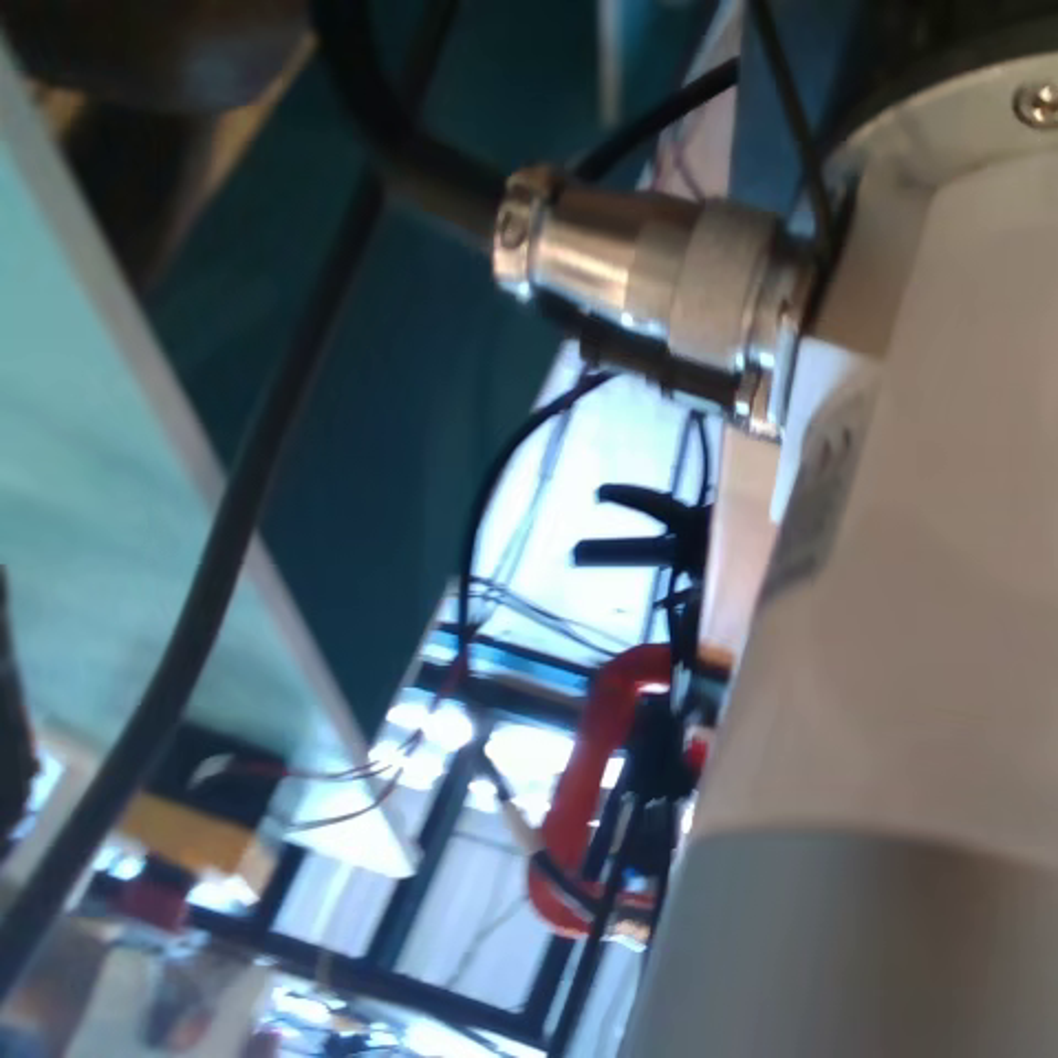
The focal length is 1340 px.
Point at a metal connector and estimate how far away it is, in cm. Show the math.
Pixel: (702, 276)
Edge pixels: (507, 187), (796, 342)
Span in pixels = sqrt((796 - 507)^2 + (342 - 187)^2) = 328 px
Actual span ≈ 5.3 cm
Depth = focal length * actual span / span in pixels = 1340 * 5.3 / 328 = 21.7 cm
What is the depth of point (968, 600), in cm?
17.4
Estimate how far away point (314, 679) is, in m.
0.803
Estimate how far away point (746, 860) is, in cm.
17.4
